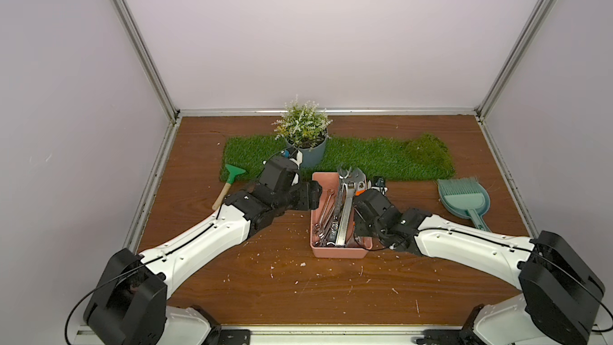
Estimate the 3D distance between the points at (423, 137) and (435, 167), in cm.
10.3
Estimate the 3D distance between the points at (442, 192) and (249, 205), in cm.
64.9
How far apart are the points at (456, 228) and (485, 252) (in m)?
0.059
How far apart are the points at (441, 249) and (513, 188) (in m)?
0.681
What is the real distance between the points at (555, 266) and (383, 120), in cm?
81.8
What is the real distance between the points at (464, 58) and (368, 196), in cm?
68.1
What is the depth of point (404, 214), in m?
0.649
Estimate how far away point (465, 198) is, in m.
0.986
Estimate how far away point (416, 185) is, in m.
1.030
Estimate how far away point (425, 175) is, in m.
1.039
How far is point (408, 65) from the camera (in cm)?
109.8
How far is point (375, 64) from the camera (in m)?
1.094
